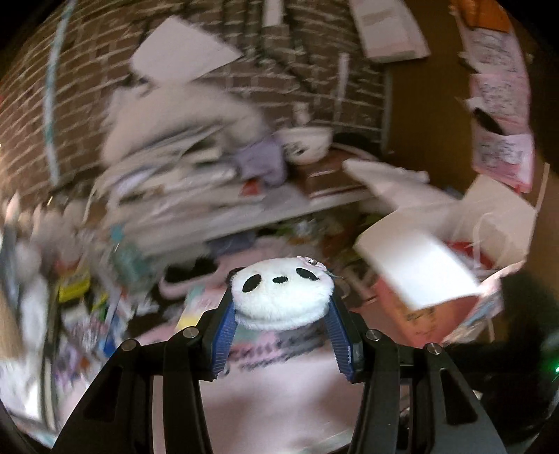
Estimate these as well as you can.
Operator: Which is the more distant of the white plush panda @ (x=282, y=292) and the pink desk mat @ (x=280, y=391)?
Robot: pink desk mat
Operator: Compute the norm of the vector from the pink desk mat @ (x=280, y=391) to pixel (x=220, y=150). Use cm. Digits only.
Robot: 39.0
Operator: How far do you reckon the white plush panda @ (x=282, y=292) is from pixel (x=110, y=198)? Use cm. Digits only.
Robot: 39.8
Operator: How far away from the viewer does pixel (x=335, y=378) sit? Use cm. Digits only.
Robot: 19.3
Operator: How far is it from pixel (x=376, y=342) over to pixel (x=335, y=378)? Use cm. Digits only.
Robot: 17.0
